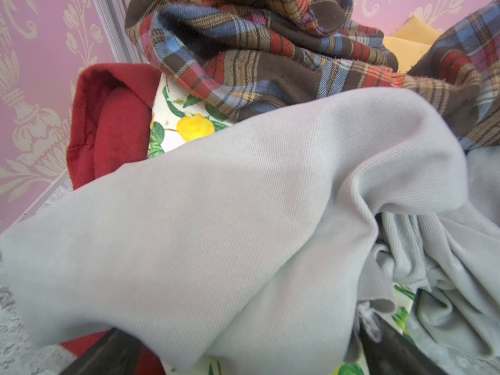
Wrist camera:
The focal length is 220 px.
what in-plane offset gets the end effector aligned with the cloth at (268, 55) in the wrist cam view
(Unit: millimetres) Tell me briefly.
Adjust 13 mm right and 99 mm up.
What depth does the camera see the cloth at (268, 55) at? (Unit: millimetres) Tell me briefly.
About 149 mm.
